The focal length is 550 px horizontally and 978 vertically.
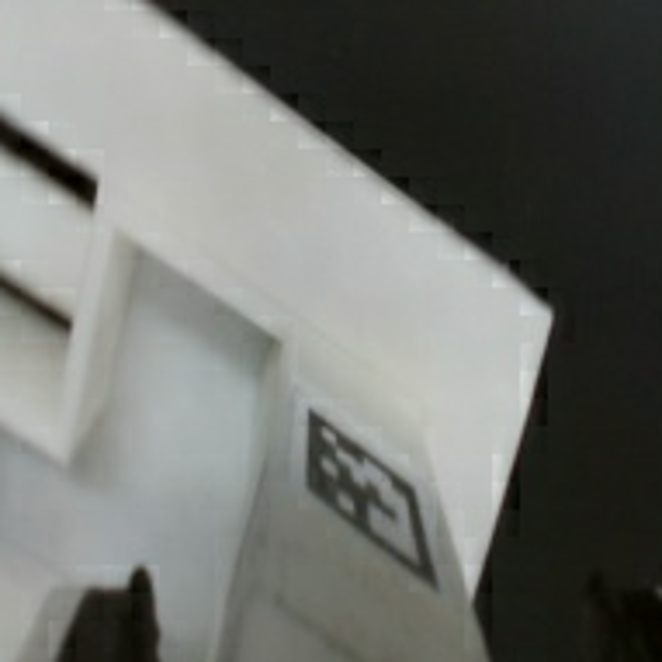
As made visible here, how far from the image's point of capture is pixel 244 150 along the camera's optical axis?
0.357 ft

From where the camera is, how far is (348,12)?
5.17 inches

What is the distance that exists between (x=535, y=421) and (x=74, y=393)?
0.375 ft

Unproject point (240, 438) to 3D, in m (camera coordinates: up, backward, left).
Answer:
(-0.016, -0.144, 0.024)

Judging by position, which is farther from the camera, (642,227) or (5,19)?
(642,227)

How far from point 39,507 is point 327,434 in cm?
9.4

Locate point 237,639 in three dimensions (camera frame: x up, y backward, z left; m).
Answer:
(-0.017, -0.054, 0.009)

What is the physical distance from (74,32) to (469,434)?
9.2 centimetres

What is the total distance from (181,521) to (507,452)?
0.08 metres

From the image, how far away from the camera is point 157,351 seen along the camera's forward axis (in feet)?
0.46

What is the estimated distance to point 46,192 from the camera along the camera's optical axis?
0.12m

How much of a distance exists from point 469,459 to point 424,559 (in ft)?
0.14

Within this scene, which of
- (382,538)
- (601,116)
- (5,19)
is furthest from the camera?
(601,116)

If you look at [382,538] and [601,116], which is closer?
[382,538]

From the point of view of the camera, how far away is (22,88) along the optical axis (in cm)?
10.6

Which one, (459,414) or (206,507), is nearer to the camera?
(459,414)

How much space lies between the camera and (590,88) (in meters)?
0.14

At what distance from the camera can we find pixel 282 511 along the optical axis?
0.222ft

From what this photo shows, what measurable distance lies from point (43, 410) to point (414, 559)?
0.273ft

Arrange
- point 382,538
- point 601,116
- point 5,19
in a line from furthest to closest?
point 601,116
point 5,19
point 382,538

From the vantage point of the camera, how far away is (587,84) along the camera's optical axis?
0.14 m

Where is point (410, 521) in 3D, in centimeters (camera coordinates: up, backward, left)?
(-1.7, -8.7, -1.3)

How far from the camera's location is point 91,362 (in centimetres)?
11.9
